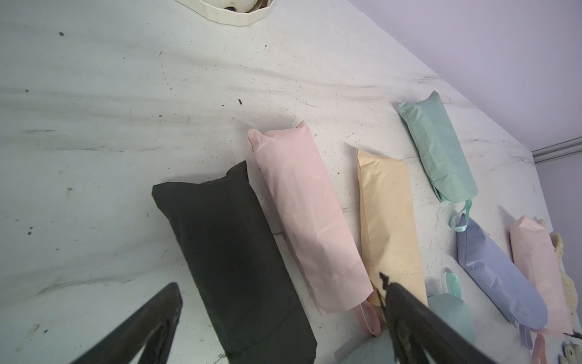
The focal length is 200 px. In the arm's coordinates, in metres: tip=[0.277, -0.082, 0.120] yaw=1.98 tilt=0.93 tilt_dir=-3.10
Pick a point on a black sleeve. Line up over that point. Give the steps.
Black sleeve: at (232, 252)
Where the gripper would land: (246, 283)
Gap right in the picture ≈ -0.013 m
Gap up in the picture ≈ 0.021 m
Picture right, in the arm's axes = (cos(yaw), sin(yaw)) = (cos(1.98), sin(1.98)) = (-0.398, 0.917)
Picture up, in the arm's axes = (-sin(yaw), cos(yaw)) = (-0.917, -0.398)
Move = gap right × picture right + gap up × picture up = -0.013 × (-0.398, 0.917) + 0.021 × (-0.917, -0.398) = (-0.014, -0.020) m
Goal = tip + move = (0.277, -0.082) + (-0.014, -0.020) = (0.263, -0.102) m
Distance to move = √((-0.014)² + (-0.020)²) = 0.024 m
Already lined up (within 0.02 m)? 0.024 ≥ 0.02, so no
